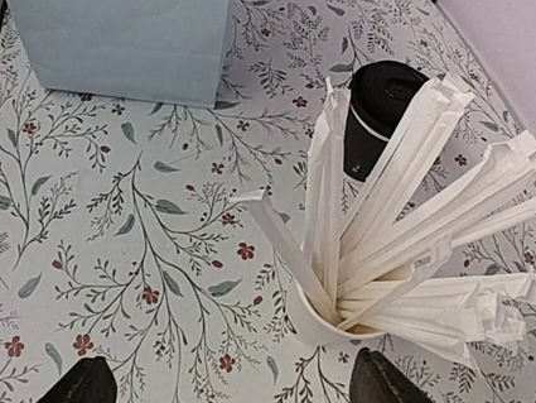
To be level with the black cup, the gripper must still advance 0.284 m.
